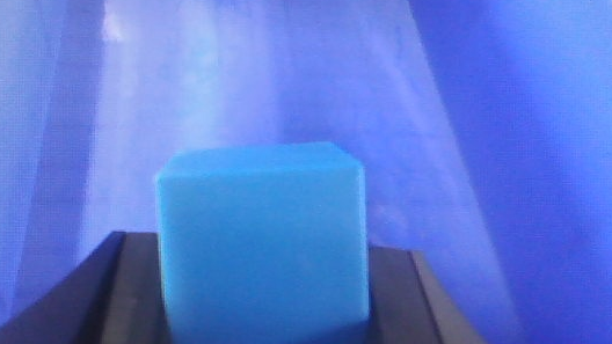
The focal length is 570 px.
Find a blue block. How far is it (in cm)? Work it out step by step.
Position in the image: (263, 221)
Opposite edges: (161, 261), (366, 248)
Size in the image = sqrt((366 - 161)^2 + (261 - 248)^2) = 205 px
Actual size ≈ 3.4 cm
Depth = focal length * actual size / size in the image = 570 * 3.4 / 205 = 9.5 cm
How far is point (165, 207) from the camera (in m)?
0.092
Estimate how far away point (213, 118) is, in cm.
42.1
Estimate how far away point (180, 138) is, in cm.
40.6
